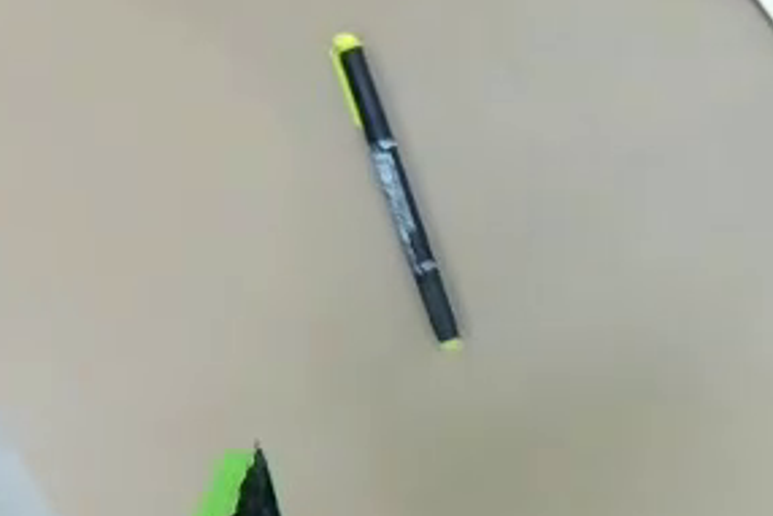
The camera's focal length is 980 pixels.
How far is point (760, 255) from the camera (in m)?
0.397
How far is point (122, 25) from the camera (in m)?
0.409
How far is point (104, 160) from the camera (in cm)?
40.8
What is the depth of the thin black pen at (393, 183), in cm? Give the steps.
True span: about 13.4 cm
Endpoints: (342, 37), (450, 345)
Span in pixels = sqrt((450 - 342)^2 + (345 - 37)^2) = 326 px
Distance from the camera = focal length * true span / span in pixels = 980 * 13.4 / 326 = 40.3 cm
